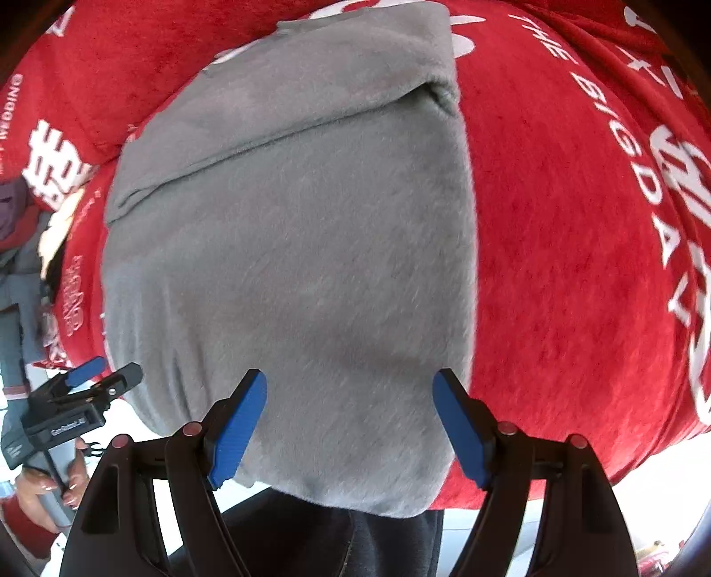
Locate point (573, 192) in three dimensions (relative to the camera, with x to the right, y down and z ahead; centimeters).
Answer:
(12.1, -6.0, 10.5)

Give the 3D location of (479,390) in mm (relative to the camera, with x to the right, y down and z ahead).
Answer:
(68, 47, 130)

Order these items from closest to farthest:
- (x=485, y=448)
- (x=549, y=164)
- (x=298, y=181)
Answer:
(x=485, y=448), (x=549, y=164), (x=298, y=181)

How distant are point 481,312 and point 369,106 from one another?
14.6 centimetres

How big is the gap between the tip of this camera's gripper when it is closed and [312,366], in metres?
0.033

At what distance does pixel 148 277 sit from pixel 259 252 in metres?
0.146

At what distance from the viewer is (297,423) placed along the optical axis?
0.156m

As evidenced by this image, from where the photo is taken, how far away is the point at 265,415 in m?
0.163

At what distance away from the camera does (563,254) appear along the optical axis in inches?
4.39

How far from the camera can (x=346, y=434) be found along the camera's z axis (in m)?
0.147

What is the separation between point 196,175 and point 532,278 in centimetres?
27.0

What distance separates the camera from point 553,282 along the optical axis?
11.5 cm

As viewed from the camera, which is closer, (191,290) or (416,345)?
(416,345)

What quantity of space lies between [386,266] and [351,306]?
28 mm

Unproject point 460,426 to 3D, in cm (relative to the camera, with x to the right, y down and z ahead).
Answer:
(3.7, 4.2, 8.1)

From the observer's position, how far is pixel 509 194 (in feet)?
0.392

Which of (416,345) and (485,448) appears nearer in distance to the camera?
(485,448)

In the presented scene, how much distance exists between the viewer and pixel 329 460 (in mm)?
150

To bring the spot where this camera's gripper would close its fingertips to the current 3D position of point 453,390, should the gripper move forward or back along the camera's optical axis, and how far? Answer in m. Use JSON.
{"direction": "back", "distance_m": 0.037}

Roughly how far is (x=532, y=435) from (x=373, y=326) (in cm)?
11.5

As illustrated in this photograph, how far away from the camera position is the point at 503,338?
0.412ft

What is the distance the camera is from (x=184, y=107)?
244 mm

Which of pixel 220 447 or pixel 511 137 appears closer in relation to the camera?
pixel 220 447

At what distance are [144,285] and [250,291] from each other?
148 millimetres

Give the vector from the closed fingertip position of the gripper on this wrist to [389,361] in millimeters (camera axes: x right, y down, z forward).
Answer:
(18, -6, 9)

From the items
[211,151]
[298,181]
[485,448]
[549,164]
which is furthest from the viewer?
[211,151]

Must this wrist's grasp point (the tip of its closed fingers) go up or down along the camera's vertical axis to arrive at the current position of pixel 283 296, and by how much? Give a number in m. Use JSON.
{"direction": "up", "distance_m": 0.040}
